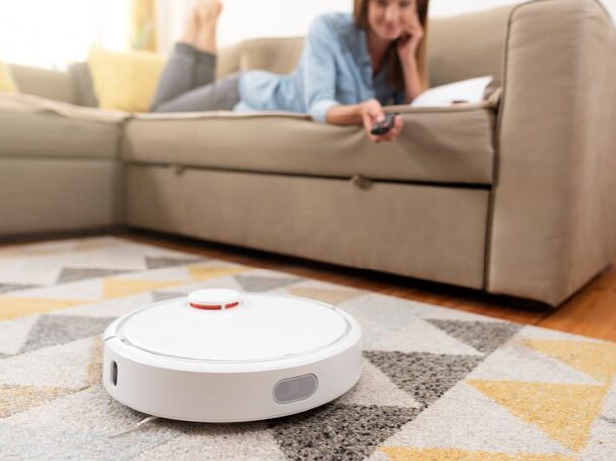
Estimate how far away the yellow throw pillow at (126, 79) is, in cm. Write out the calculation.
Opposite edges: (87, 63), (165, 63)
Real size ~ 34.1 cm
Size in the image = 165 - 87 = 78 px
Focal length ~ 510 px
Distance from the camera = focal length * real size / size in the image = 510 * 34.1 / 78 = 223.0 cm
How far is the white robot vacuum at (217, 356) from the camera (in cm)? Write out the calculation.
Opposite edges: (102, 356), (362, 356)
Real size ~ 27.1 cm
Size in the image = 362 - 102 = 260 px
Distance from the camera = focal length * real size / size in the image = 510 * 27.1 / 260 = 53.2 cm
